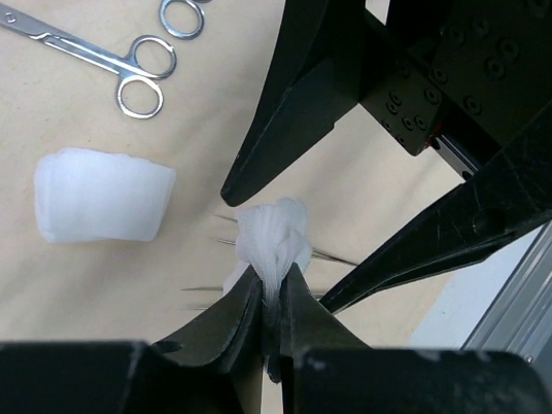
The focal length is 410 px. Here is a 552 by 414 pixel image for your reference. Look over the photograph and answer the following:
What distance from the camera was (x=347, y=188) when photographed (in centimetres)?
31.2

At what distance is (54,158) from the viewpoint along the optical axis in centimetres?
22.9

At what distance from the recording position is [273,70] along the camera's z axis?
0.467 ft

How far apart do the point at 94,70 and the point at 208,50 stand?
72mm

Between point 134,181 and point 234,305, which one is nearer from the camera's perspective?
point 234,305

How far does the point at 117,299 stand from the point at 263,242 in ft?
0.545

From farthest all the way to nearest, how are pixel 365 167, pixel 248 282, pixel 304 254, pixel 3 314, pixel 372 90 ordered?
pixel 365 167
pixel 3 314
pixel 372 90
pixel 304 254
pixel 248 282

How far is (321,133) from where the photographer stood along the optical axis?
0.179 m

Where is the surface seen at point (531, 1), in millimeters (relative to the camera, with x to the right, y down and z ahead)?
(59, -47, 92)

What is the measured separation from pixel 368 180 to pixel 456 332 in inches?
6.74

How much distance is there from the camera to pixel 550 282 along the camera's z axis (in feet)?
1.351

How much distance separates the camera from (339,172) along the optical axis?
1.017 feet

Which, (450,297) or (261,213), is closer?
(261,213)

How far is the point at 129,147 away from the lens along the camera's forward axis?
0.255 m

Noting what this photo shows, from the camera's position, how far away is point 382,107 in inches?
6.96

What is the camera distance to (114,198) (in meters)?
0.239

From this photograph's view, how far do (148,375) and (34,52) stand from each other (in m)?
0.259

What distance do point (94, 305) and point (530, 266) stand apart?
402 mm

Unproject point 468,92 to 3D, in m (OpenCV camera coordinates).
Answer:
(0.061, -0.036, 0.127)

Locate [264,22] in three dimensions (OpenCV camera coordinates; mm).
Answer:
(-8, -128, 285)

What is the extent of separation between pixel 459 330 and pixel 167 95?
31.9 centimetres

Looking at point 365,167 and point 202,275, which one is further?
point 365,167

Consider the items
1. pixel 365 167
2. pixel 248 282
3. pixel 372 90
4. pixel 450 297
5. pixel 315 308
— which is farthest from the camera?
pixel 450 297
